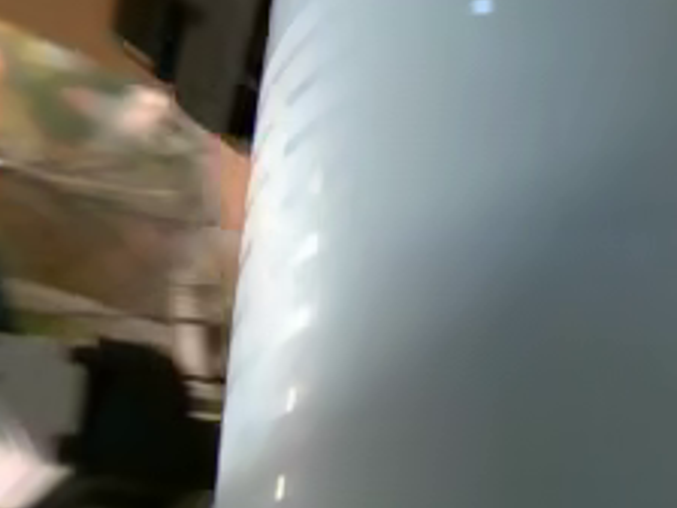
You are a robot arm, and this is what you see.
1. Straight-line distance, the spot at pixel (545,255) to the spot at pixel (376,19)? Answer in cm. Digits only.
2.8
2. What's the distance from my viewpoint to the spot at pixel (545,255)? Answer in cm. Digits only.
7.0
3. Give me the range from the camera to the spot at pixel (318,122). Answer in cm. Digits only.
8.5
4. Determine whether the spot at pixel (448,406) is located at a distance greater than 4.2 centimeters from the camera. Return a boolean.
True
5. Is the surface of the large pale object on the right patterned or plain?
Mostly plain
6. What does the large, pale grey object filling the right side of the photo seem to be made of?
It seems to be made of a smooth, glossy material, possibly plastic or glazed ceramic.
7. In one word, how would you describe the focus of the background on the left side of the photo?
Blurry
